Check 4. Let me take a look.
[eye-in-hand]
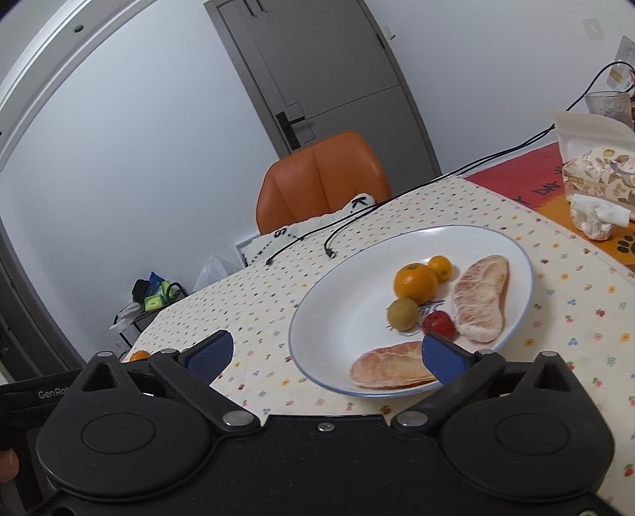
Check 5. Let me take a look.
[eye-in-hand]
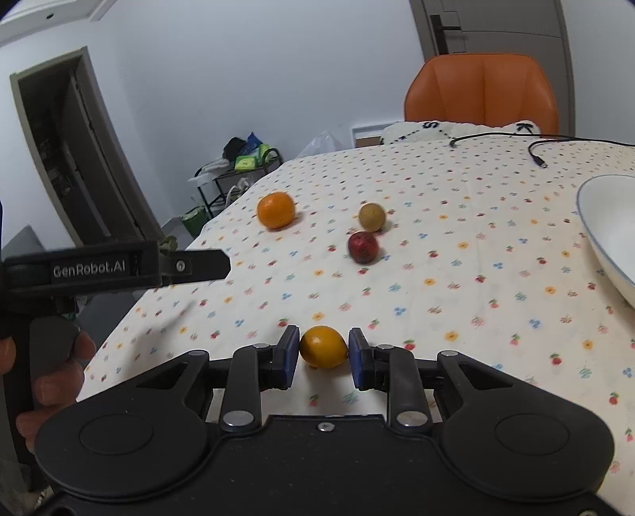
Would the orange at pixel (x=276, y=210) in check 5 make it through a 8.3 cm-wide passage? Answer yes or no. Yes
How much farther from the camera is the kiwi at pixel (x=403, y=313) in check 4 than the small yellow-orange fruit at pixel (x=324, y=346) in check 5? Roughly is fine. 9 cm
